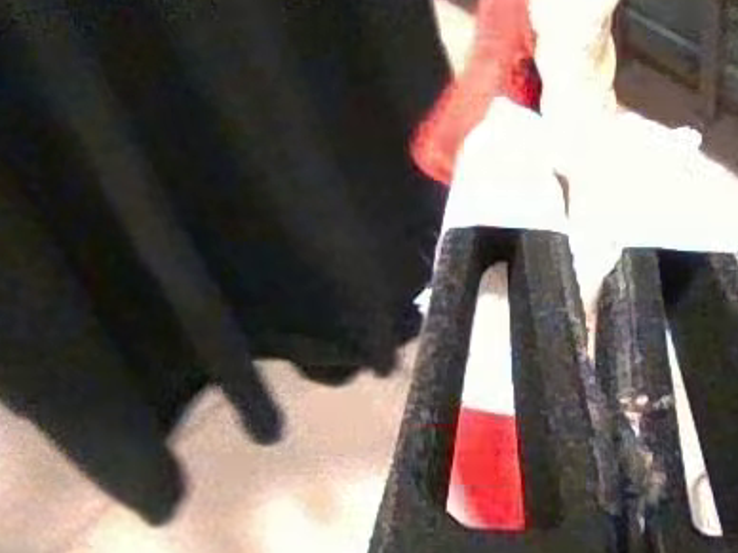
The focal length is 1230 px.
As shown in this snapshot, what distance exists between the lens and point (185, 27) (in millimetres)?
707

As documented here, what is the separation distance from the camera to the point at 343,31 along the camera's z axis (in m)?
0.768

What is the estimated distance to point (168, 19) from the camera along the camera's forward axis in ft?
2.293

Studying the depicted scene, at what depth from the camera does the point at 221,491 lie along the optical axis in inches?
60.53

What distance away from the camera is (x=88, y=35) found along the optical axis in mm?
684

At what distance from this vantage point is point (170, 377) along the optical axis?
91.2 centimetres

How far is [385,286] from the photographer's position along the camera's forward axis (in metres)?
0.904
